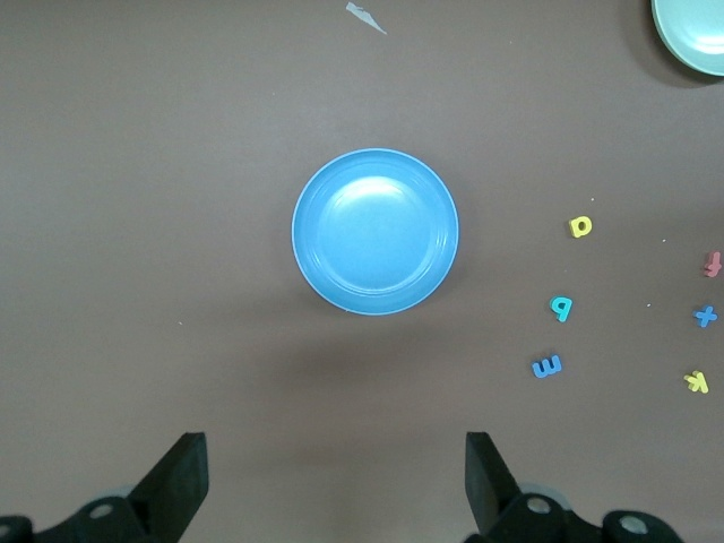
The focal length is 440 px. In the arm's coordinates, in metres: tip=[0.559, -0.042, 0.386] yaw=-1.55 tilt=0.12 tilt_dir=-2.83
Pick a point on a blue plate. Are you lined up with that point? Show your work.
Blue plate: at (376, 215)
Going straight down, the gripper lands at: (346, 265)
Gap right in the picture ≈ 0.038 m
Gap up in the picture ≈ 0.060 m
Picture right, in the arm's axes = (cos(yaw), sin(yaw)) = (cos(-1.55), sin(-1.55)) = (0.021, -1.000)
Picture up, in the arm's axes = (-sin(yaw), cos(yaw)) = (1.000, 0.021)
Move = gap right × picture right + gap up × picture up = 0.038 × (0.021, -1.000) + 0.060 × (1.000, 0.021) = (0.061, -0.037) m
New position = tip + move = (0.559, -0.042) + (0.061, -0.037) = (0.620, -0.079) m
Distance to move = √(0.061² + (-0.037)²) = 0.071 m
Lined up (within 0.02 m)? 0.071 ≥ 0.02, so no
